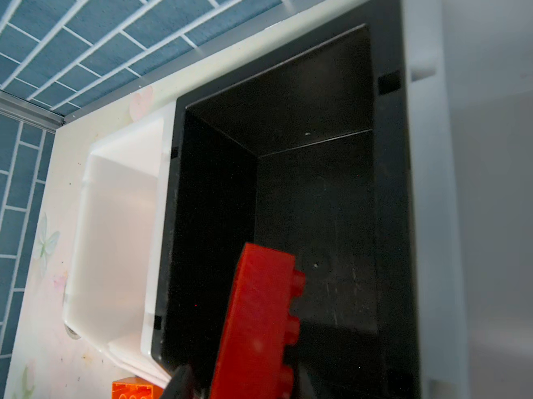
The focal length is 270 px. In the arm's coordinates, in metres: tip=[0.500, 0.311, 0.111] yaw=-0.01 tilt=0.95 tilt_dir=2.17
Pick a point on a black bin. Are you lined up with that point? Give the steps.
Black bin: pixel (307, 92)
Where the gripper would land if it went straight down: (332, 345)
Gap right in the picture ≈ 0.018 m (measured parallel to the ground, though from here the point appears left of the landing spot)
Gap up in the picture ≈ 0.121 m
Picture right, in the arm's axes = (cos(yaw), sin(yaw)) = (cos(-0.01), sin(-0.01)) = (1.000, -0.010)
Picture up, in the arm's axes = (-sin(yaw), cos(yaw)) = (0.010, 1.000)
Move = gap right × picture right + gap up × picture up = 0.018 × (1.000, -0.010) + 0.121 × (0.010, 1.000) = (0.019, 0.121) m
Target = tip + move = (0.500, 0.311) + (0.019, 0.121) = (0.519, 0.432) m
Length of the move = √(0.019² + 0.121²) = 0.122 m
Lined up (within 0.02 m)? 0.122 ≥ 0.02, so no
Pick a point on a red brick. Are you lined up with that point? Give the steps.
Red brick: pixel (257, 326)
Where the gripper would land if it went straight down: (332, 345)
Gap right in the picture ≈ 0.018 m (measured parallel to the ground, though from here the point appears left of the landing spot)
Gap up in the picture ≈ 0.016 m
Picture right, in the arm's axes = (cos(yaw), sin(yaw)) = (cos(-0.01), sin(-0.01)) = (1.000, -0.010)
Picture up, in the arm's axes = (-sin(yaw), cos(yaw)) = (0.010, 1.000)
Move = gap right × picture right + gap up × picture up = 0.018 × (1.000, -0.010) + 0.016 × (0.010, 1.000) = (0.018, 0.016) m
Target = tip + move = (0.500, 0.311) + (0.018, 0.016) = (0.518, 0.327) m
Length of the move = √(0.018² + 0.016²) = 0.024 m
Lined up (within 0.02 m)? 0.024 ≥ 0.02, so no
